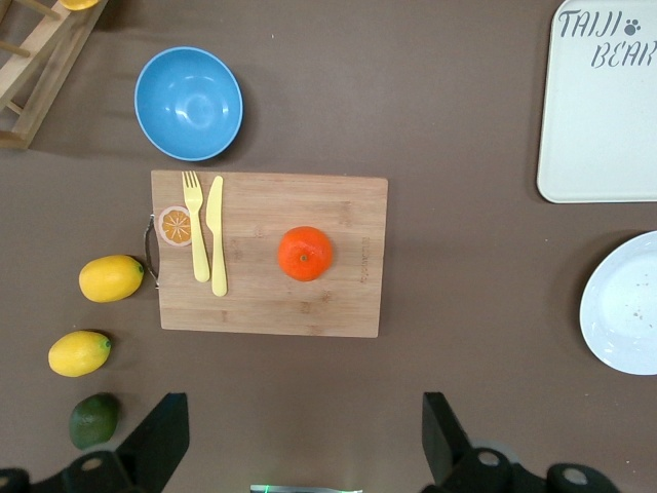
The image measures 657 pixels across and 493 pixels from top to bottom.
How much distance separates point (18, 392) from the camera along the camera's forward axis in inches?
25.34

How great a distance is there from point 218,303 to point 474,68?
489 mm

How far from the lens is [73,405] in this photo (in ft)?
2.126

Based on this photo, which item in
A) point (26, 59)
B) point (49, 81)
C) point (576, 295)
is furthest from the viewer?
point (576, 295)

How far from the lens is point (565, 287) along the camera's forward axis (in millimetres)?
596

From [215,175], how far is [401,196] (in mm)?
264

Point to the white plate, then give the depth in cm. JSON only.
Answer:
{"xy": [628, 305], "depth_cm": 59.9}

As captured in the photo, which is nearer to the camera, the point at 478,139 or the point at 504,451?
the point at 478,139

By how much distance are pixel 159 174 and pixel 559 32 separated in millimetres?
568

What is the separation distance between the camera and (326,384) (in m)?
0.635

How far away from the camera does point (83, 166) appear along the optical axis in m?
0.561

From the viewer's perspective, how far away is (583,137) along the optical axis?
544 millimetres

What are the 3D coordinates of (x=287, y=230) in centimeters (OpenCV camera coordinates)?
(-6.2, -2.9, 56.8)

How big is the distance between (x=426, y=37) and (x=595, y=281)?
423 millimetres

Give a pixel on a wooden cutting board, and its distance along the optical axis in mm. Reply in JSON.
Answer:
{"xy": [339, 210], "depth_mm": 561}

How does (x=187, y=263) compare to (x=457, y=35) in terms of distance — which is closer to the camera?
(x=457, y=35)

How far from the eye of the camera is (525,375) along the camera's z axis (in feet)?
2.064

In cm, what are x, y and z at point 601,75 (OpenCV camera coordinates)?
(35.9, -23.4, 52.6)

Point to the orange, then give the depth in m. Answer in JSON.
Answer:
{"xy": [306, 253], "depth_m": 0.517}

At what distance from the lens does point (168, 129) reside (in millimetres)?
522
